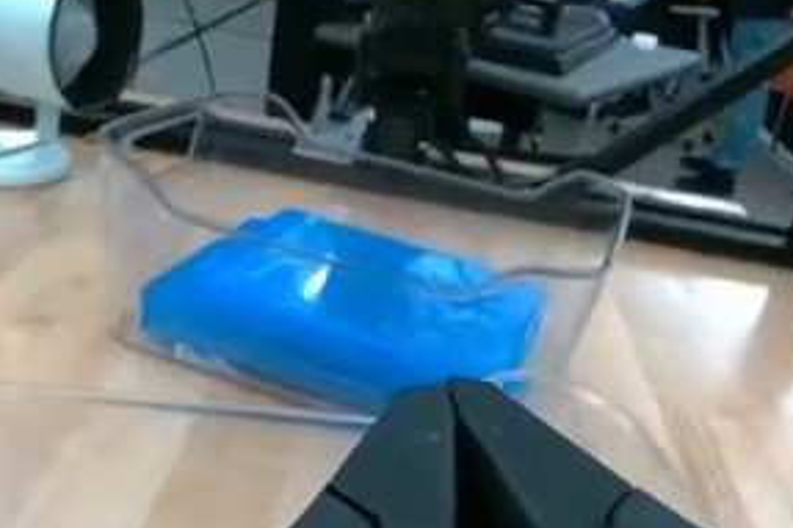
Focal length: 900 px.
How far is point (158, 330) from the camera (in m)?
0.473
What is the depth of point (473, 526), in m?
0.088
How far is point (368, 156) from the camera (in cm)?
78.1
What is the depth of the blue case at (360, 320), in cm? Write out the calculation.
Actual size ≈ 19.0 cm
Endpoints: (175, 265), (519, 367)
Size in the image = √((519 − 175)² + (367 − 265)²) = 359 px
Distance from the camera = focal length × actual size / size in the image = 900 × 19.0 / 359 = 47.6 cm
